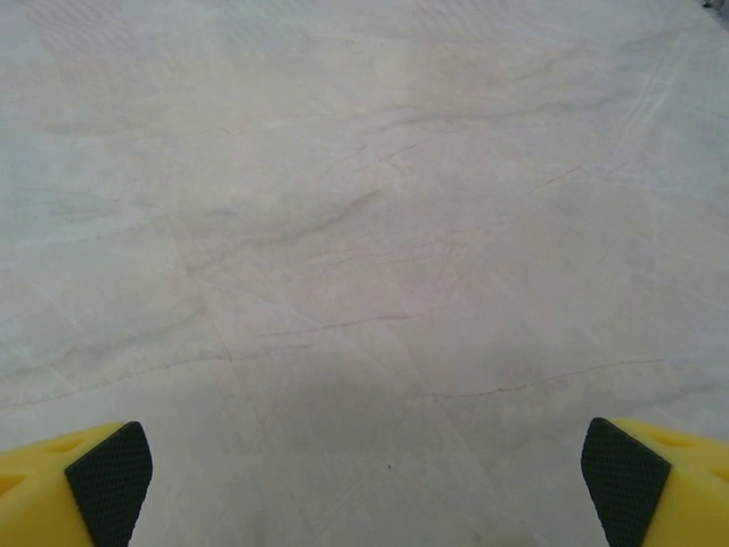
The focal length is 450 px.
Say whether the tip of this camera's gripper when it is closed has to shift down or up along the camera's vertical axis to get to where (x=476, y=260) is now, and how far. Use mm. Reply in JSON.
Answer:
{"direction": "up", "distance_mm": 41}

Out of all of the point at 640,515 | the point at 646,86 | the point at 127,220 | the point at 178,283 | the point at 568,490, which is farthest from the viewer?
the point at 646,86

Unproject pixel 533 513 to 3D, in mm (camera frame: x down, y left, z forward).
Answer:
(72, -53, 135)

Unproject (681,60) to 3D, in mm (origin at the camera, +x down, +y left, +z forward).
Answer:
(-131, -197, 271)

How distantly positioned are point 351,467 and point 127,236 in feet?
0.473

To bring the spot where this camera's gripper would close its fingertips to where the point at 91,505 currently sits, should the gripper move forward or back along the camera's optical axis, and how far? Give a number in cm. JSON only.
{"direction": "back", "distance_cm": 1.7}

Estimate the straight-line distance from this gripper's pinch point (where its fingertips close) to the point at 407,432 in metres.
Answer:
0.062

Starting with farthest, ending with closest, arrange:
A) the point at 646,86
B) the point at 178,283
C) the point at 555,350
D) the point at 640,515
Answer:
the point at 646,86, the point at 178,283, the point at 555,350, the point at 640,515

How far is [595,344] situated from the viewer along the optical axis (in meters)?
0.167

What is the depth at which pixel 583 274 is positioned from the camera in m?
0.185

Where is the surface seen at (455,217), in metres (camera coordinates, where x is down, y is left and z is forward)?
(-0.026, -0.043, 0.203)

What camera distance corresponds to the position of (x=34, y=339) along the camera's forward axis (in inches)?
6.85

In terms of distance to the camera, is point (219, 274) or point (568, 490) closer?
point (568, 490)

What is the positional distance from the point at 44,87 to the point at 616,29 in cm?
36.9

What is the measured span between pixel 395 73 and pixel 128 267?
18.7cm

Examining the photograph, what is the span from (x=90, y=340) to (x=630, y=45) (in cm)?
34.5

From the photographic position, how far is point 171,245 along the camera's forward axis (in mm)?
200

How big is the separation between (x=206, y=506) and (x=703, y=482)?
129 mm

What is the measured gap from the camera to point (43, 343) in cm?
17.3

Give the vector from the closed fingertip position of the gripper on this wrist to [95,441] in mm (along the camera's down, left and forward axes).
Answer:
(-5, 49, -14)

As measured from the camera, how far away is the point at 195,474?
0.144 meters

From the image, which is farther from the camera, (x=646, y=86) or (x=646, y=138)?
(x=646, y=86)

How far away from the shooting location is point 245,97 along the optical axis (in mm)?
264

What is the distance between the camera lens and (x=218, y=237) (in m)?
0.202

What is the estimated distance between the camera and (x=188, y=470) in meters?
0.145

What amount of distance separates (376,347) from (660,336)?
0.107 metres

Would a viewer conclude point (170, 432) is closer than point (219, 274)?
Yes
